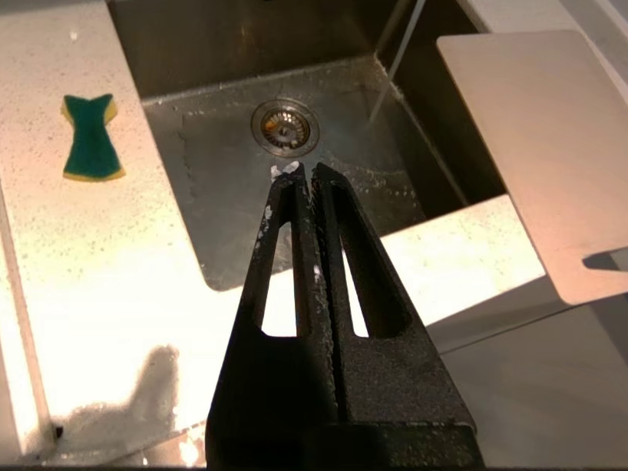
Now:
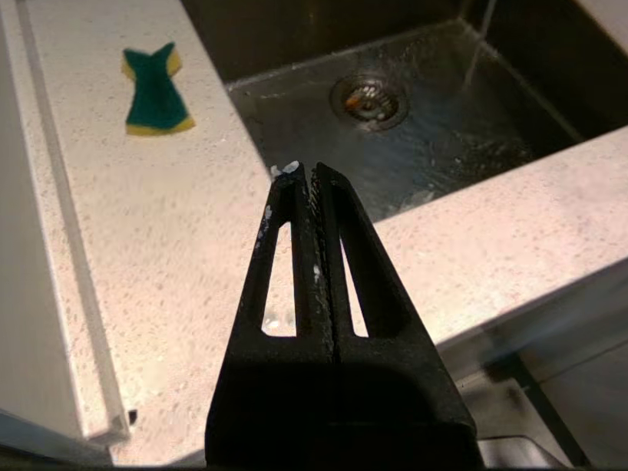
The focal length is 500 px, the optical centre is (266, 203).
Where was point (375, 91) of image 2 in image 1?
[291, 117]
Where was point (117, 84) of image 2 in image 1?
[56, 125]
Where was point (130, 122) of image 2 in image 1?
[68, 170]
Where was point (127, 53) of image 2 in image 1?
[68, 98]
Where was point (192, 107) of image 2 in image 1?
[123, 157]
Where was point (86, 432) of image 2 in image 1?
[23, 448]
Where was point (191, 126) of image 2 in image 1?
[122, 176]
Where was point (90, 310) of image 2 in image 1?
[28, 344]
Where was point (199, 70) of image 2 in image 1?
[133, 119]
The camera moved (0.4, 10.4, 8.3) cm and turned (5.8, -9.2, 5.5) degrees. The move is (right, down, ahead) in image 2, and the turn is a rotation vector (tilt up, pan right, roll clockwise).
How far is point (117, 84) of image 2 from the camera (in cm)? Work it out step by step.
Match in image 1: (56, 125)
Lens distortion: small
Corrected for the turn = (56, 125) rotated by (-5.8, 9.2, -5.5) degrees = (143, 194)
Parallax in y = 194 − 84 = 110 px
Pixels from centre = 194 − 203 = -9 px
Depth = (focal length × move down − pixels from centre × move ahead) / parallax = (500 × 10.4 − (-9) × 8.3) / 110 = (5200 − (-74.7)) / 110 = 5274.7 / 110 = 48.0 cm
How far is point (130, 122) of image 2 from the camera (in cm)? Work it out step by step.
Match in image 1: (68, 170)
Lens distortion: small
Corrected for the turn = (68, 170) rotated by (-5.8, 9.2, -5.5) degrees = (156, 236)
Parallax in y = 236 − 122 = 114 px
Pixels from centre = 236 − 203 = 33 px
Depth = (focal length × move down − pixels from centre × move ahead) / parallax = (500 × 10.4 − 33 × 8.3) / 114 = (5200 − 273.9) / 114 = 4926.1 / 114 = 43.2 cm
